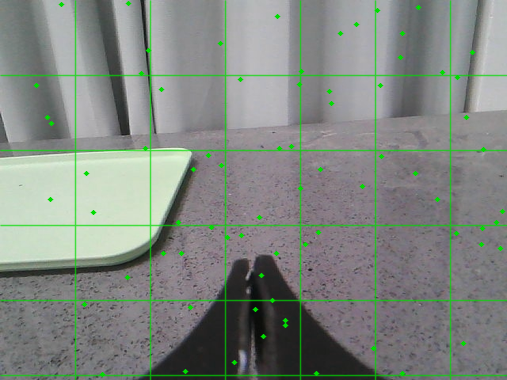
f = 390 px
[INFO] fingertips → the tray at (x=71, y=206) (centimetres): 34.8
